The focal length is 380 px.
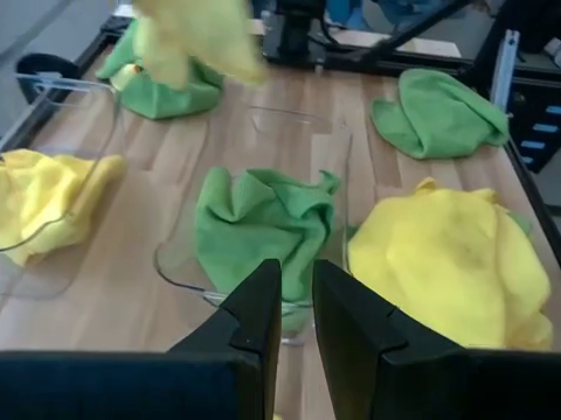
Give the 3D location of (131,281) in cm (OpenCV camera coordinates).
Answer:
(-16.3, 7.8, 40.5)

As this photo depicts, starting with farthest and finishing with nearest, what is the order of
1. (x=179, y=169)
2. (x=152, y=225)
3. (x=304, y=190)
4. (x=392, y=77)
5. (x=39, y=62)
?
(x=392, y=77) > (x=39, y=62) > (x=179, y=169) > (x=152, y=225) > (x=304, y=190)

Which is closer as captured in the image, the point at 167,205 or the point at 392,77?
the point at 167,205

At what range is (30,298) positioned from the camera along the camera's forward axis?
14.98 inches

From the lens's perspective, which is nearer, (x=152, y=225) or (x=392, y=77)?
(x=152, y=225)

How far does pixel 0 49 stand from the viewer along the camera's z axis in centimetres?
233.7

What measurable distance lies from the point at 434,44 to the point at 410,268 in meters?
0.635

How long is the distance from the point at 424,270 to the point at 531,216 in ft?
0.839

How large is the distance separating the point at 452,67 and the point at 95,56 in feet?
2.255

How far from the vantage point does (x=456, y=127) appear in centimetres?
61.4

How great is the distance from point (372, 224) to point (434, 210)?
69 millimetres

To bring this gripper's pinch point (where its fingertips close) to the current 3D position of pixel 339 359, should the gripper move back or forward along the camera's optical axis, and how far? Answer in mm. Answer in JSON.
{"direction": "back", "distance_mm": 30}

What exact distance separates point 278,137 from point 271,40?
0.264 m

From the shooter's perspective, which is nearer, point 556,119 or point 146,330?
point 146,330

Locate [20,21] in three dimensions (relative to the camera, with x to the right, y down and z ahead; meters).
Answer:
(-1.840, -1.335, 2.587)

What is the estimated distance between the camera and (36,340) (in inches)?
13.92

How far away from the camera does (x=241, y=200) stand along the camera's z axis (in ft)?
1.287

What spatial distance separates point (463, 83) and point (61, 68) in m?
0.732

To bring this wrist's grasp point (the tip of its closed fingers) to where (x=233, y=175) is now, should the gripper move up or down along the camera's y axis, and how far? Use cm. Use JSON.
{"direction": "up", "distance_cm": 6.8}

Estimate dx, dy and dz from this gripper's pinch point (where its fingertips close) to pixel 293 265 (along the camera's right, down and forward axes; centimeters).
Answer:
(0.8, 3.9, 29.1)

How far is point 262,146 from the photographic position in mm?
573

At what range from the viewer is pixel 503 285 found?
0.373m

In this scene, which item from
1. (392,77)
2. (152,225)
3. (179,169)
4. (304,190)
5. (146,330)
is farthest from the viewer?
(392,77)

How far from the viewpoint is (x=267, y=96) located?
66.1 centimetres

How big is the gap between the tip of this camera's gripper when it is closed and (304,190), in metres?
0.309

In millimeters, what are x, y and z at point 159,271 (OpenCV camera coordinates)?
(-134, 68, 413)

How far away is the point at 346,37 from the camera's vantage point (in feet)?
2.676
